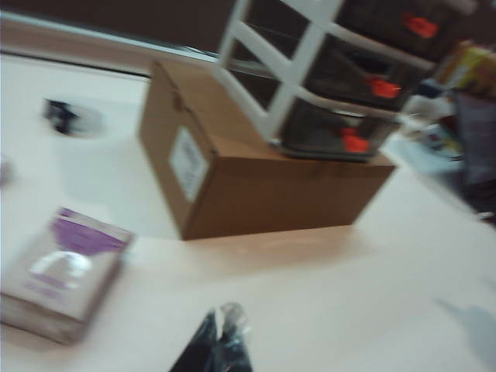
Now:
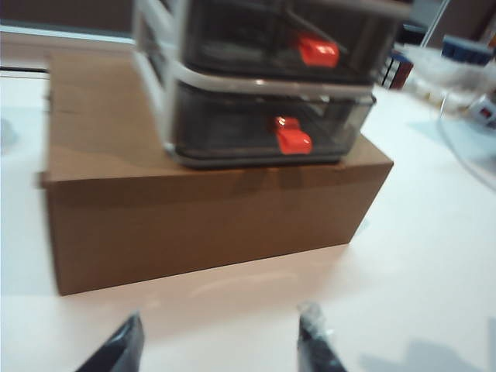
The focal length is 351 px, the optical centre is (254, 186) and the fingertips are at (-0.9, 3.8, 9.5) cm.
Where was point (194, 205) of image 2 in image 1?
[283, 183]
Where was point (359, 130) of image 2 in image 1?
[383, 141]
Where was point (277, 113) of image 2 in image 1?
[343, 124]
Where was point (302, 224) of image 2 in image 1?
[333, 205]
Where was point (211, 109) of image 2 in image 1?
[310, 118]
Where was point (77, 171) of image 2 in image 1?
[232, 152]
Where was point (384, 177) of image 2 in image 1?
[387, 176]
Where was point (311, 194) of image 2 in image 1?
[347, 183]
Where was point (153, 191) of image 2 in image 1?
[266, 170]
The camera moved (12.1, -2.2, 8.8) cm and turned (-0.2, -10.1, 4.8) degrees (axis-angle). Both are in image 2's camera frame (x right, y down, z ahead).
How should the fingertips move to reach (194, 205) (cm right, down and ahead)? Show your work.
Same point in image 1: (283, 183)
Lens distortion: small
Corrected for the turn = (283, 183) rotated by (0.2, 10.1, -4.8) degrees = (346, 177)
Disparity in x = 346 - 194 = 152 px
Pixels from centre = 346 - 254 = 92 px
Depth = (focal length * move right - pixels from centre * move ahead) / disparity = (351 * 12.1 - 92 * 8.8) / 152 = (4247.1 - 809.6) / 152 = 3437.5 / 152 = 22.6 cm
Right of the camera = (x - centre x) * depth / focal length = (194 - 254) * 22.6 / 351 = -3.9 cm
Down from the camera = (y - centre y) * depth / focal length = (205 - 186) * 22.6 / 351 = 1.2 cm
From the fingertips = (right, down, depth) - fingertips = (-3.9, 1.2, 22.6) - (-0.9, 3.8, 9.5) = (-3.0, -2.6, 13.1) cm
Between the fingers? no
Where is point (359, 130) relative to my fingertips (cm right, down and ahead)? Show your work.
Same point in image 1: (383, 141)
Lens distortion: small
Corrected for the turn = (383, 141) rotated by (0.2, 10.1, -4.8) degrees = (454, 122)
Disparity in x = 454 - 359 = 95 px
Pixels from centre = 454 - 254 = 200 px
Depth = (focal length * move right - pixels from centre * move ahead) / disparity = (351 * 12.1 - 200 * 8.8) / 95 = (4247.1 - 1760) / 95 = 2487.1 / 95 = 26.2 cm
Right of the camera = (x - centre x) * depth / focal length = (359 - 254) * 26.2 / 351 = 7.8 cm
Down from the camera = (y - centre y) * depth / focal length = (130 - 186) * 26.2 / 351 = -4.2 cm
From the fingertips = (right, down, depth) - fingertips = (7.8, -4.2, 26.2) - (-0.9, 3.8, 9.5) = (8.7, -8.0, 16.7) cm
Between the fingers? no
